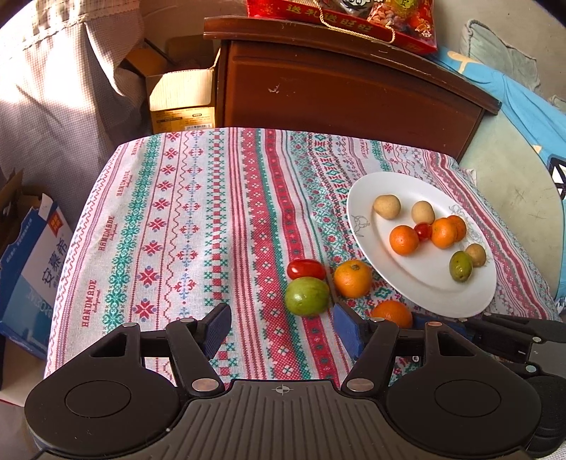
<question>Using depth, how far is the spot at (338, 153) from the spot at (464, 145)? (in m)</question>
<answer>0.282</answer>
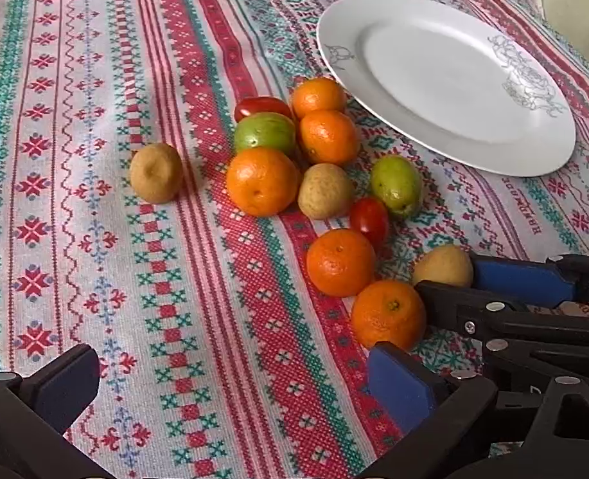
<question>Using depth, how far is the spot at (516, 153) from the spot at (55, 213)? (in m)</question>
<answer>0.270</answer>
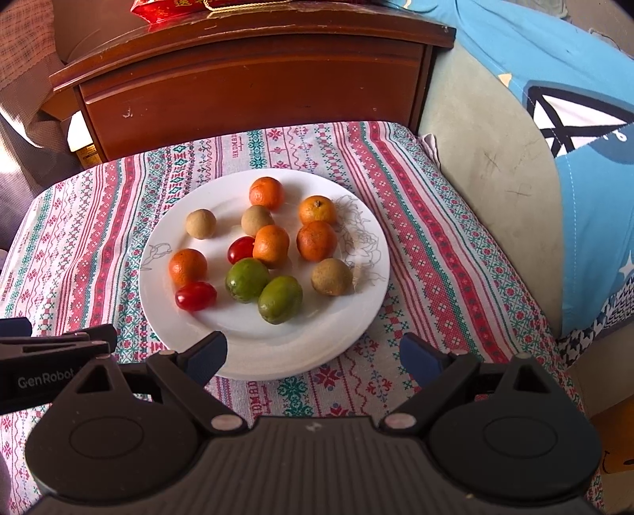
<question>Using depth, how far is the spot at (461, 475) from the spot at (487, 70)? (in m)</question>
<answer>0.322</answer>
